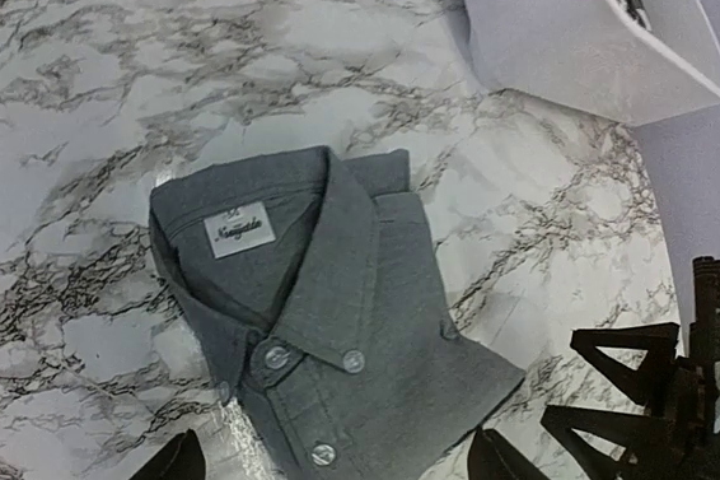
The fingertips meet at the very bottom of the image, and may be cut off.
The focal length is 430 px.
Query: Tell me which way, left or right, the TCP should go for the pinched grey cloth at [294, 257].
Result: left
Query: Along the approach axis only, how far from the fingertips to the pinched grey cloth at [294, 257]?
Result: Still 13.1 cm.
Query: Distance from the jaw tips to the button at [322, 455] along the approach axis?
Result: Looks like 7.6 cm.
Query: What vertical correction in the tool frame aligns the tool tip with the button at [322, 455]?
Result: Go 10.4 cm down.
